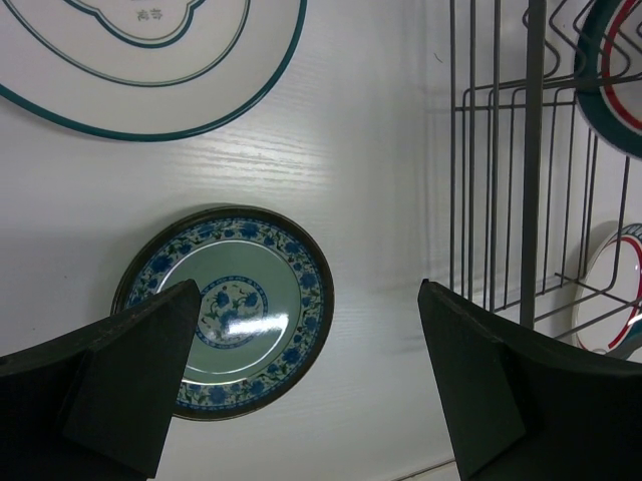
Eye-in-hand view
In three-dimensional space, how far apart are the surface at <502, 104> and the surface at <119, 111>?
~31.7 cm.
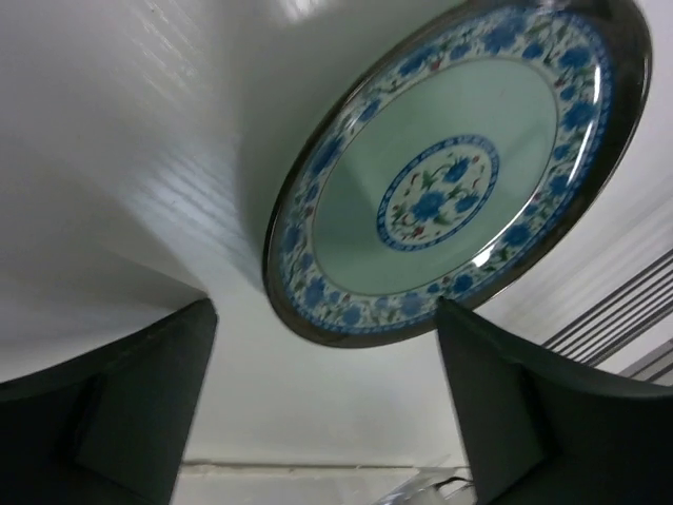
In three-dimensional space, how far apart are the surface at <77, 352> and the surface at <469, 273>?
~16.5 cm.
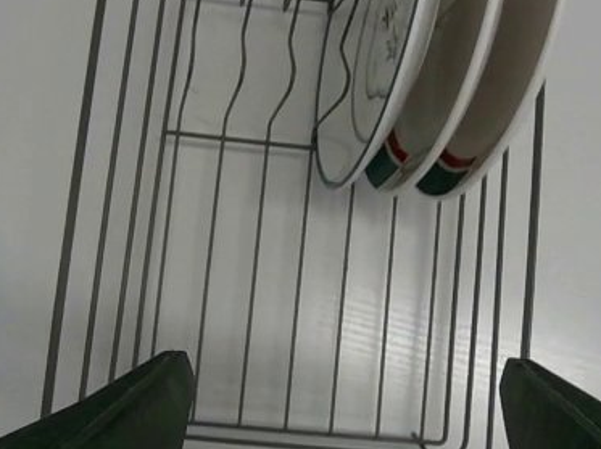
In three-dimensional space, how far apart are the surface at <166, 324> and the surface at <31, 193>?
~13.2 cm.
